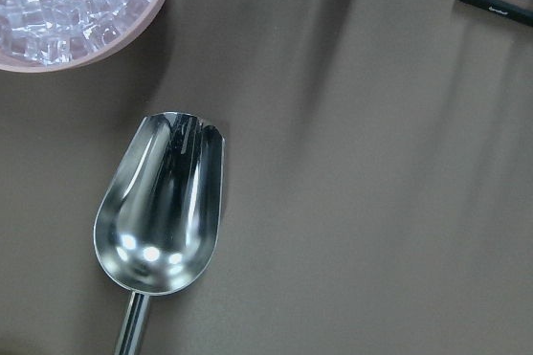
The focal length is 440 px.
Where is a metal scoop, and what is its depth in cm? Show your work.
Pixel: (155, 232)
Opposite edges: (95, 222), (204, 269)
Apparent size = √((204 - 95)² + (269 - 222)²) = 119 px
Real size ≈ 9.5 cm
Distance from the camera = focal length × real size / apparent size = 440 × 9.5 / 119 = 35.1 cm
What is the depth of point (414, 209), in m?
0.38
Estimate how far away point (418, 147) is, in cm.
38.1
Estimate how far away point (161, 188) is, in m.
0.36
